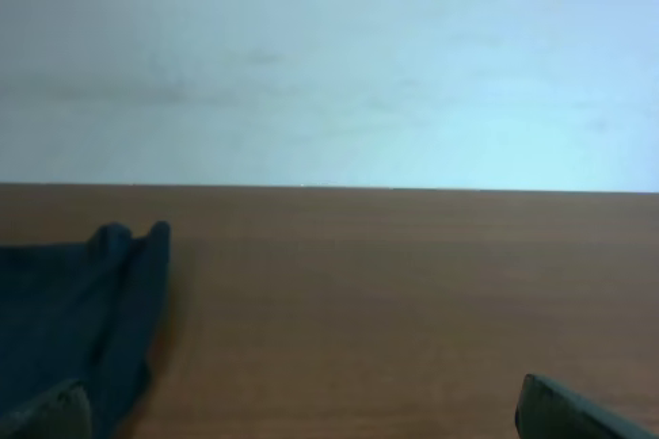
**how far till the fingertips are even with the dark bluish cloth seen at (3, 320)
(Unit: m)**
0.186

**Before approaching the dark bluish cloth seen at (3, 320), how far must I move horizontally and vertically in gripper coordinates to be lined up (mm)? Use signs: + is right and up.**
[-219, -115]

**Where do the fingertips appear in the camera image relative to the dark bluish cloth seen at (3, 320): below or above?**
below

